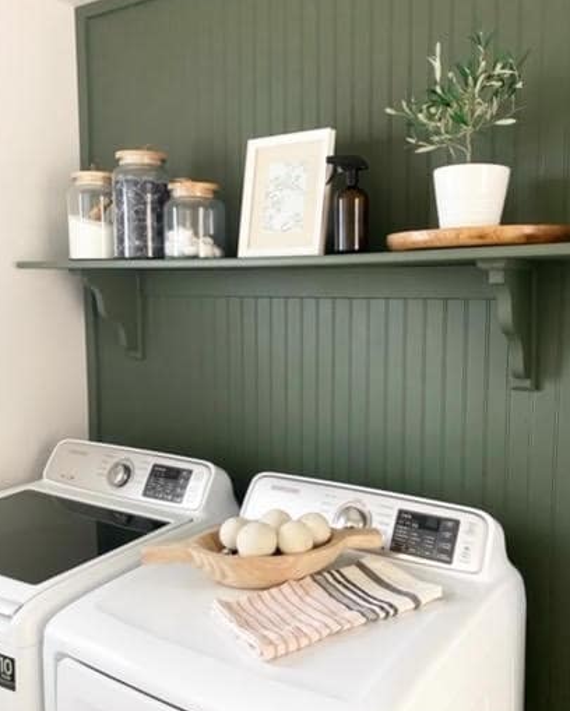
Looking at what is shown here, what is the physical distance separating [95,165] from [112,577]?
1.24 metres

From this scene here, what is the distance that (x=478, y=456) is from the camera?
1.53m

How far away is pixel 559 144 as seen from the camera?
4.50ft

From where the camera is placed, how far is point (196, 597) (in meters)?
1.28

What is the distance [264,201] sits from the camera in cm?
159

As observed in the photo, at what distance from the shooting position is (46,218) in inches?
80.7

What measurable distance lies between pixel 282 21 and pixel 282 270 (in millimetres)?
618

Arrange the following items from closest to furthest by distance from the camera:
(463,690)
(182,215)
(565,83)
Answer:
1. (463,690)
2. (565,83)
3. (182,215)

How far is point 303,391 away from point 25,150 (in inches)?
41.8

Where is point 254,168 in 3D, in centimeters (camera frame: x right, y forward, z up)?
(-7, 163, 44)

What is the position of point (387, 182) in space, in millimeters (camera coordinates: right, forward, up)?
(238, 1583, 401)

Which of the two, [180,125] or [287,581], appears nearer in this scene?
[287,581]

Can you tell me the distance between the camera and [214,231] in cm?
173

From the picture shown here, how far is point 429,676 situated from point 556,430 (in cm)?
63

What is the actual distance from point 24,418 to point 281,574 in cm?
110

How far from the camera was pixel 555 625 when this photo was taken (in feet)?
4.80

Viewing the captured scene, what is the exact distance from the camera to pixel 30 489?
76.5 inches

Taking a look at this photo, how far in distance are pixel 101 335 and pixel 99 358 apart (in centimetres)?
7

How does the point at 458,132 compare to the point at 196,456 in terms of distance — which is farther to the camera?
the point at 196,456

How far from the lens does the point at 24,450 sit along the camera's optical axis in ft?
6.72

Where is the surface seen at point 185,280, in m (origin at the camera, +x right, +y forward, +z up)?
(-0.28, 1.95, 0.21)

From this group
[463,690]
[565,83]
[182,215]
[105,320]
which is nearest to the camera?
[463,690]

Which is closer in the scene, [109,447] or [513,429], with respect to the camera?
[513,429]
